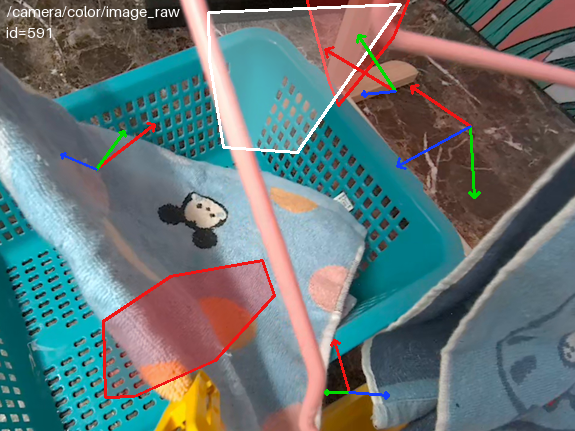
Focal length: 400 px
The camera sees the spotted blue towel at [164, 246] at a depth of 0.26 metres.
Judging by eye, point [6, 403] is 0.24 metres from the camera.
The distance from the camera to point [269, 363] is 0.22 metres.
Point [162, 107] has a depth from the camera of 0.35 metres.
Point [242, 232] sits 0.29 metres from the camera.
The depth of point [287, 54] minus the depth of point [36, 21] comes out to -0.12 metres.
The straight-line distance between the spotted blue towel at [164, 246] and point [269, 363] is 0.10 metres.
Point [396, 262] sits 0.32 metres from the camera.
